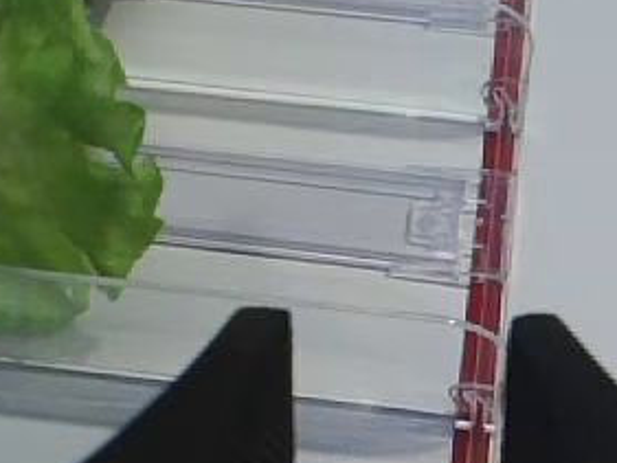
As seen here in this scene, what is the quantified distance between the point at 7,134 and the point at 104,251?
0.130 feet

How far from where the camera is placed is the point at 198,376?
10.2 centimetres

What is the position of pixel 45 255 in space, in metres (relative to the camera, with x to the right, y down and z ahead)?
(-0.070, 0.006, 0.300)

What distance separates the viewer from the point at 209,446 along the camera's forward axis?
88 mm

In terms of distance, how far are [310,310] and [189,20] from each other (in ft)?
0.418

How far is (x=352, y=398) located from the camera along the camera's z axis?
0.309 metres

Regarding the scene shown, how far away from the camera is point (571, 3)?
0.385 metres

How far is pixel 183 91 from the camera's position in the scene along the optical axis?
0.372 metres

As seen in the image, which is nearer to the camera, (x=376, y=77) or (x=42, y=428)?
(x=42, y=428)

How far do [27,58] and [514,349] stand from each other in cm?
20.0

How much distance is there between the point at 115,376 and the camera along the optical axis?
1.041 feet

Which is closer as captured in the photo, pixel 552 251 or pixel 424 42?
pixel 552 251

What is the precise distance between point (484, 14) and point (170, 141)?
0.402 feet

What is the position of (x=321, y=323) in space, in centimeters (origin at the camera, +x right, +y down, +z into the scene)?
(0.4, 2.7, 32.2)

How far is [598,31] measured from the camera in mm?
377

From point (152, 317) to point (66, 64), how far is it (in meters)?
0.089

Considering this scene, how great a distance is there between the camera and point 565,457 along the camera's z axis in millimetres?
89

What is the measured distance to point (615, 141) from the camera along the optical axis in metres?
0.350

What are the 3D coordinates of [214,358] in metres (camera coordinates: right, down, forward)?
(-0.009, 0.012, 0.105)
